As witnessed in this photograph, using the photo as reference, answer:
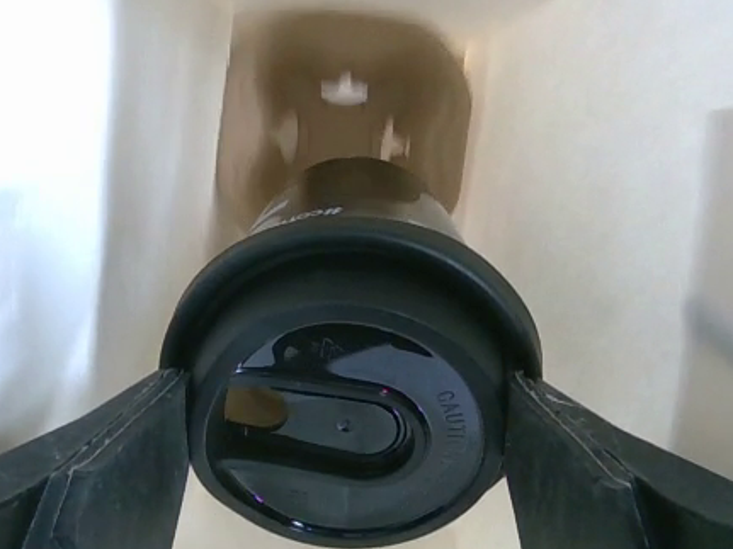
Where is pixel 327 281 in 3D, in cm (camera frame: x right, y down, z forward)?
(-0.7, 0.1, 12.8)

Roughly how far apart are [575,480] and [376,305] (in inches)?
1.83

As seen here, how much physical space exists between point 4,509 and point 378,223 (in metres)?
0.09

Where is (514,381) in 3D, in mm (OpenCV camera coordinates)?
(29, 21, 131)

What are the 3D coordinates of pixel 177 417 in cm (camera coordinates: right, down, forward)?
(-3.5, 2.7, 12.5)

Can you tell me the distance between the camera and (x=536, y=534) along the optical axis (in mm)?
114

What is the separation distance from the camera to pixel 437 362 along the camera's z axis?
5.04 inches

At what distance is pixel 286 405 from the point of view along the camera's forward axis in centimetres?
13.7

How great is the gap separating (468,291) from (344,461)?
4.4 centimetres

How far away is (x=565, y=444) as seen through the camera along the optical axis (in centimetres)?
9.8

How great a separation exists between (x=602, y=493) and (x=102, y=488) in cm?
6.5

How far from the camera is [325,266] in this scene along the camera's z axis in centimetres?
13.1

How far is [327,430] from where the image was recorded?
13.8 cm

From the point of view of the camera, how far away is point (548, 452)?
0.11 metres

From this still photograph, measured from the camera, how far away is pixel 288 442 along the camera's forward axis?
139 millimetres

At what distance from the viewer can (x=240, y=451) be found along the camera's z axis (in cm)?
13.8

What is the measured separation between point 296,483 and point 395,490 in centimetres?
2.0
